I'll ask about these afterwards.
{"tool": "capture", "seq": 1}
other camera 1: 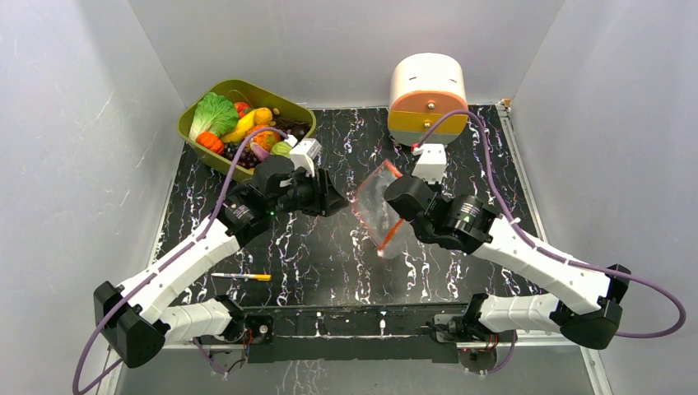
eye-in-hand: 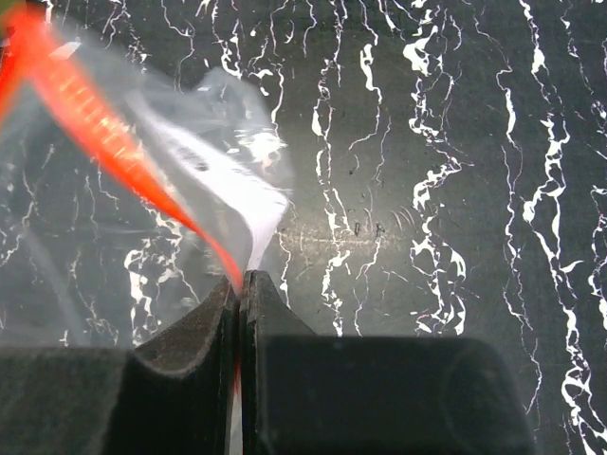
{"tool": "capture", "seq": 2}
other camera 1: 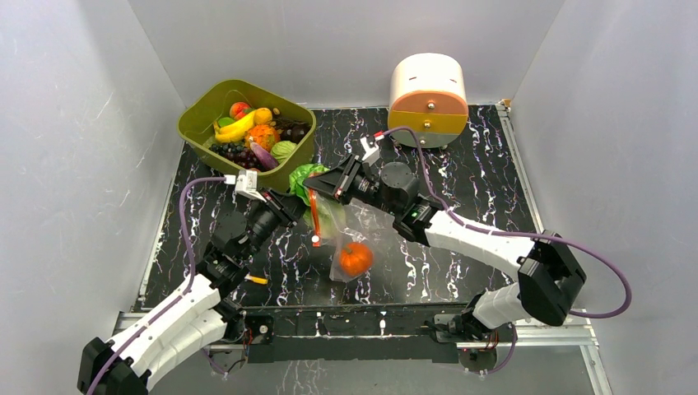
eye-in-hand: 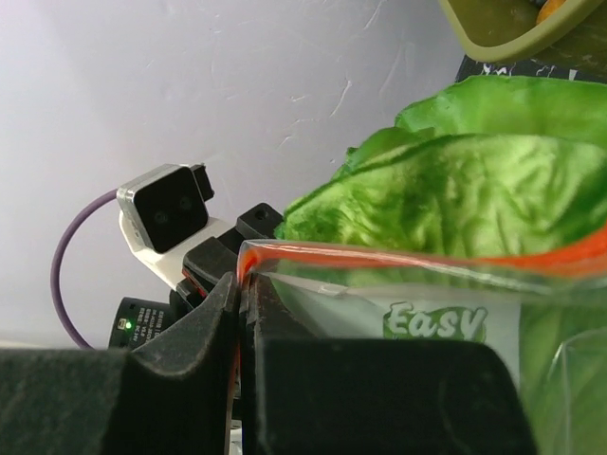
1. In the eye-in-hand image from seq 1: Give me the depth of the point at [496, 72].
Estimated at 44.4 centimeters.
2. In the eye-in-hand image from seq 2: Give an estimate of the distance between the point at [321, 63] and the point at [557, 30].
Just about 41.1 centimeters.
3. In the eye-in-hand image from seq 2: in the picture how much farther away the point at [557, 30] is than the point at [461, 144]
My estimate is 10.9 centimeters.
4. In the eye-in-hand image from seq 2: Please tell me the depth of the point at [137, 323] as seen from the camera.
I'd estimate 26.9 centimeters.
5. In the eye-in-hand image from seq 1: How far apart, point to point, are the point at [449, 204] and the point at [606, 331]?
My estimate is 18.5 centimeters.
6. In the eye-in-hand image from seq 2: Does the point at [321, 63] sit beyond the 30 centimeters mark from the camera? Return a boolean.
True
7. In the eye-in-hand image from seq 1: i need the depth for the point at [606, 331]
About 40.8 centimeters from the camera.
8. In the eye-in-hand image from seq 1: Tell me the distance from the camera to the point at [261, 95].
The camera is 42.2 centimeters from the point at [261, 95].
